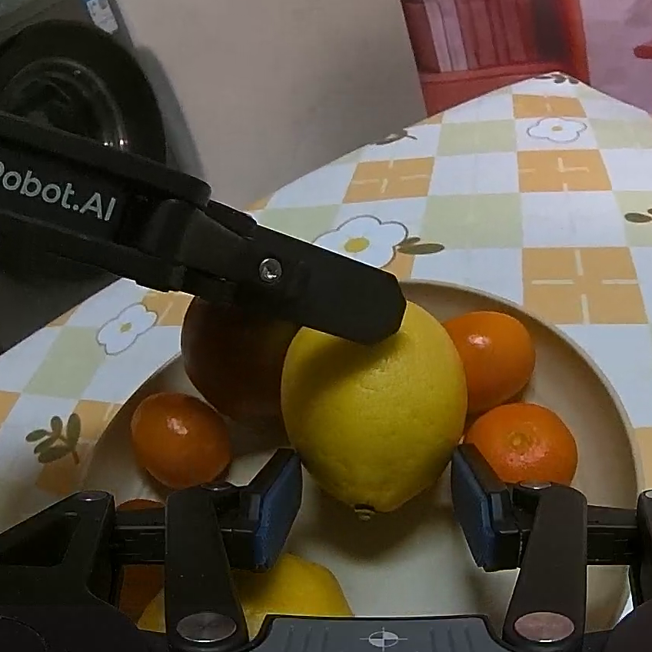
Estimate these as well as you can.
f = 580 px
object width the yellow lemon at x=374, y=420 (inches):
1.9
point-to-point distance the plate at x=404, y=562–the yellow lemon at x=374, y=420 (inches):
2.5
